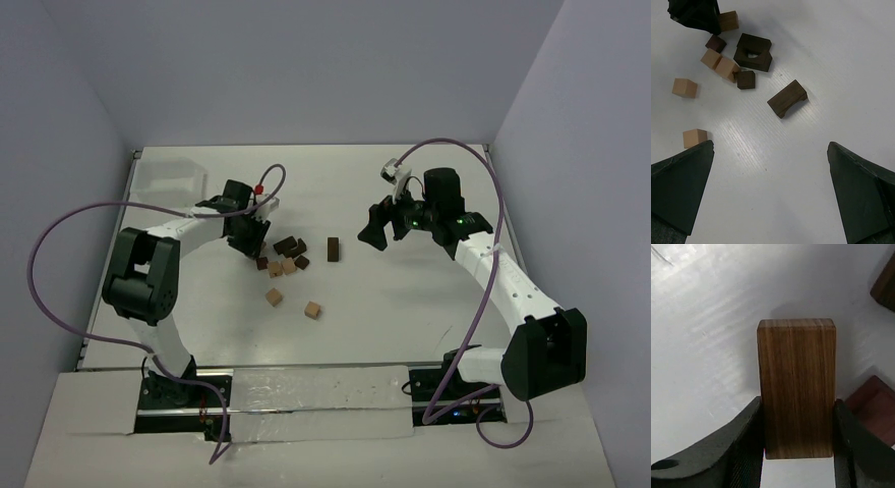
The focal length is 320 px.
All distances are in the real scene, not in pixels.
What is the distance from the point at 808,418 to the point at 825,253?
0.07 meters

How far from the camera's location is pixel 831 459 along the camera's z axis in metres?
0.17

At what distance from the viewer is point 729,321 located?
0.469 ft

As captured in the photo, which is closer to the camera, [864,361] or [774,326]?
[774,326]

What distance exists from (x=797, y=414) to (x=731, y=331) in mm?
46

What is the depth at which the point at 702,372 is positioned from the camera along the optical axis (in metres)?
0.15

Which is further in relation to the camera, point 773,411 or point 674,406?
point 674,406

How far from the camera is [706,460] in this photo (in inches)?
3.20

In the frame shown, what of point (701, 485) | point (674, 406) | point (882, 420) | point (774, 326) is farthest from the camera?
point (674, 406)

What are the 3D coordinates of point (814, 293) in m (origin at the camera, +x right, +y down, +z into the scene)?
(0.017, -0.030, 0.134)

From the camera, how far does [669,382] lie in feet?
0.52

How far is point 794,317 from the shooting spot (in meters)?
0.14

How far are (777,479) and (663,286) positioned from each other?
0.378ft

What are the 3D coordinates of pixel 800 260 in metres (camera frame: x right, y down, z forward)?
(0.011, -0.042, 0.129)

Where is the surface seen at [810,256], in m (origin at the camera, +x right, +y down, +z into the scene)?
(0.015, -0.044, 0.128)

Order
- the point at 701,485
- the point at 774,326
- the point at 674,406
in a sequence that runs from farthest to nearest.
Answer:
the point at 674,406, the point at 774,326, the point at 701,485

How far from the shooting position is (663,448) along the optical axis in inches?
6.96

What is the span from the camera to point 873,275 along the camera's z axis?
129 mm

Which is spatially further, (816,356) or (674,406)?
(674,406)

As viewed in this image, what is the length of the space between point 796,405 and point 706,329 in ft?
0.17

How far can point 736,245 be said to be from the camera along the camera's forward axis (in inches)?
5.07

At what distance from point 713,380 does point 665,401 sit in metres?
0.03

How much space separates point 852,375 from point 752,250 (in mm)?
71
